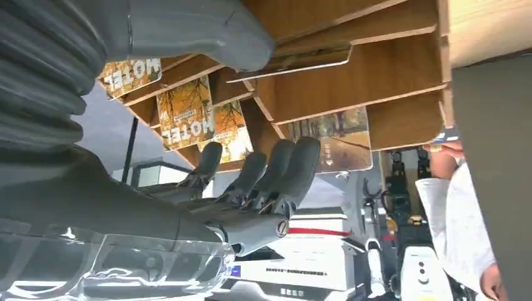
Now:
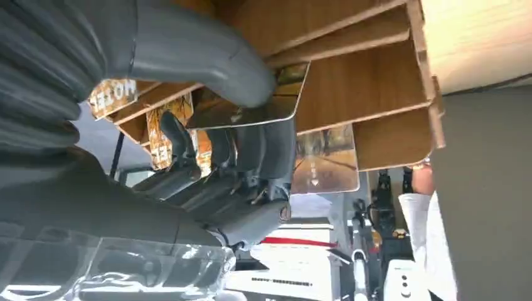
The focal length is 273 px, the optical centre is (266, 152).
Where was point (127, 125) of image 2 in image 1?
[137, 106]
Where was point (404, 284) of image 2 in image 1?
[422, 270]
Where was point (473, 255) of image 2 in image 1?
[514, 232]
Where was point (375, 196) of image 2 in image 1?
[389, 183]
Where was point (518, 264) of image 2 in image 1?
out of view
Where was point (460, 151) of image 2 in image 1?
[492, 123]
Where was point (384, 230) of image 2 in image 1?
[400, 217]
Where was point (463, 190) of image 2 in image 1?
[498, 164]
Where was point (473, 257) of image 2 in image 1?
[514, 234]
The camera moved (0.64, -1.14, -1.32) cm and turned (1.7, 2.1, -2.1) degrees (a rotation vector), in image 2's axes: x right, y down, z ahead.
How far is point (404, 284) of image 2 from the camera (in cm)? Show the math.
Match in image 1: (422, 270)
Lens distortion: small
Corrected for the turn = (422, 270) rotated by (-1.7, -2.1, 2.1) degrees = (406, 283)
Parallax in x = 406 - 404 = 2 px, too small to triangulate
Depth by eye: about 172.1 cm
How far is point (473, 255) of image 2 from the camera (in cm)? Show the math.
Match in image 1: (514, 232)
Lens distortion: small
Corrected for the turn = (514, 232) rotated by (-1.7, -2.1, 2.1) degrees = (495, 247)
Parallax in x = 495 - 473 = 22 px
Pixels from centre = 495 - 266 = 229 px
Depth = (focal length * move right - pixels from centre * move ahead) / parallax = (273 * 0.64 - 229 * (-1.32)) / 22 = (174.72 - (-302.28)) / 22 = 477 / 22 = 21.7 cm
